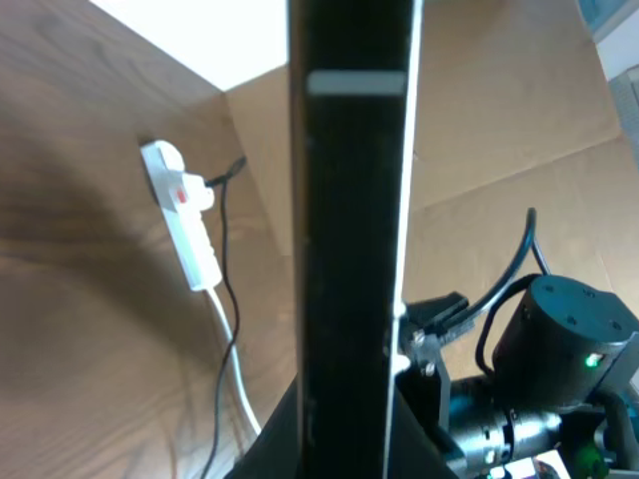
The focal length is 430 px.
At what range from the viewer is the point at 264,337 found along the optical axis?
76.5 centimetres

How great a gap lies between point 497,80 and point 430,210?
0.30 meters

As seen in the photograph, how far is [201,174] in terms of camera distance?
75.0cm

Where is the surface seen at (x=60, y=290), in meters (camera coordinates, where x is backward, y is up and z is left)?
(-0.384, -0.044, 0.224)

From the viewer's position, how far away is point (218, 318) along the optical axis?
634 mm

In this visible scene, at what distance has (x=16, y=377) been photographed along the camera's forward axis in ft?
1.05

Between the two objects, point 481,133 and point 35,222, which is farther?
point 481,133

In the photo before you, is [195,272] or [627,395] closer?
[627,395]

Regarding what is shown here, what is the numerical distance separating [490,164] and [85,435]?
2.698 feet

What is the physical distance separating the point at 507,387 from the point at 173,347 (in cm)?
38.7

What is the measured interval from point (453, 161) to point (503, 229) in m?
0.18

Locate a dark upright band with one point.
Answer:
(353,200)

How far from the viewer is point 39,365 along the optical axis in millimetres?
342

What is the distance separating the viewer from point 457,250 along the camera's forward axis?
0.92 m

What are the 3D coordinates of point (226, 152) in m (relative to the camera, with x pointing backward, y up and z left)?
(-0.905, 0.180, 0.190)

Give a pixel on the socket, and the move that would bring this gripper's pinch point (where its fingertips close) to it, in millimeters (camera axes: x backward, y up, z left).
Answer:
[183,213], offset (-489, 68, 184)

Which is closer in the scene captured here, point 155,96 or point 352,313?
point 352,313

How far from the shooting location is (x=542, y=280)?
239 mm

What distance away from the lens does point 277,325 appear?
84.2cm
